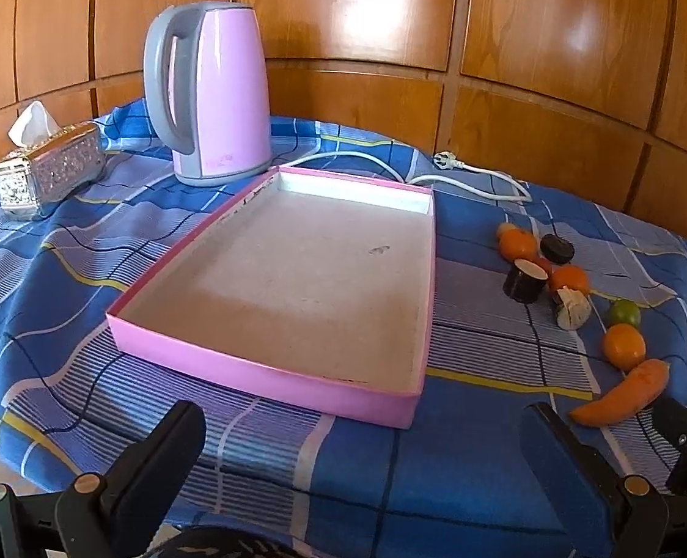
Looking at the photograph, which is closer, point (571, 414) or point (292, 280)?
point (571, 414)

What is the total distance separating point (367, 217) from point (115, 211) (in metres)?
0.314

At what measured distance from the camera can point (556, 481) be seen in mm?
75

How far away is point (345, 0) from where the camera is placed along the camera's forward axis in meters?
0.491

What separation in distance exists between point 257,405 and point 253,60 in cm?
41.7

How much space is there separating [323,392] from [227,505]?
72mm

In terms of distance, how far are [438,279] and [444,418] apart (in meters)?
0.149

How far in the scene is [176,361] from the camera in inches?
7.58

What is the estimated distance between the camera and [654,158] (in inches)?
19.42

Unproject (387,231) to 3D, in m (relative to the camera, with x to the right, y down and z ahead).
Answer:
(0.043, -0.047, 0.371)

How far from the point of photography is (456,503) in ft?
0.480

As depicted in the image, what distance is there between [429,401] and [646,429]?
162 mm

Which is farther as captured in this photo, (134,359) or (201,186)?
(201,186)

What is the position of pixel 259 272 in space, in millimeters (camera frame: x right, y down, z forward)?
(-67, -5, 294)

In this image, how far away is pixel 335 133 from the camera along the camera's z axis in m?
0.600

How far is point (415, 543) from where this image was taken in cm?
13.2

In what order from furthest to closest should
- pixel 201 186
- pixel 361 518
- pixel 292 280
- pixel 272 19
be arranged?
pixel 272 19 > pixel 201 186 > pixel 292 280 > pixel 361 518

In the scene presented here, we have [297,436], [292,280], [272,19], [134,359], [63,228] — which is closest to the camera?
[297,436]

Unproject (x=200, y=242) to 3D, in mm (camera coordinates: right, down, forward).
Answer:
(-120, -31, 300)

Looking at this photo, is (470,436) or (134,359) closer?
(470,436)

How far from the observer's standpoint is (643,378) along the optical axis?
18.9cm

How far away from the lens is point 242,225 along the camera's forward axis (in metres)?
0.356

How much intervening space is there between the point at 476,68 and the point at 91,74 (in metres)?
0.805
